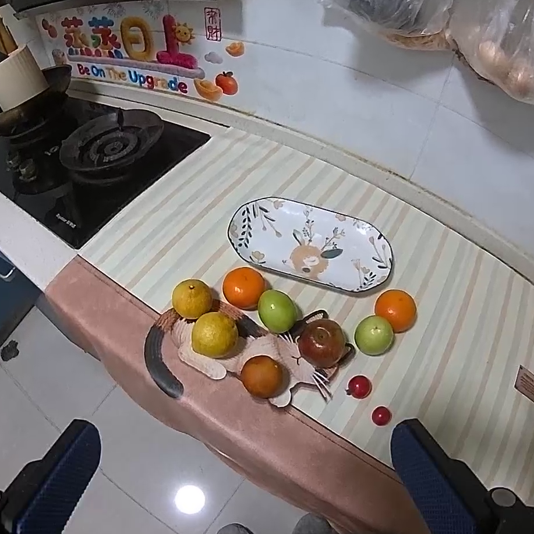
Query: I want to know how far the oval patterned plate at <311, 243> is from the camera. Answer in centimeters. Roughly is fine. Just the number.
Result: 59
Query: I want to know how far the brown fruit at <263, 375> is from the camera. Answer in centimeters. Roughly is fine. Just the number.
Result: 44
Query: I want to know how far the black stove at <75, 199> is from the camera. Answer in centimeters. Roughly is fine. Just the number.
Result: 67
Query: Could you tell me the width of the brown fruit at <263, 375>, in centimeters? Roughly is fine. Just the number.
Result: 6
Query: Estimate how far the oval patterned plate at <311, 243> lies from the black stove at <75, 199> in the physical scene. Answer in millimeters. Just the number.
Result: 496
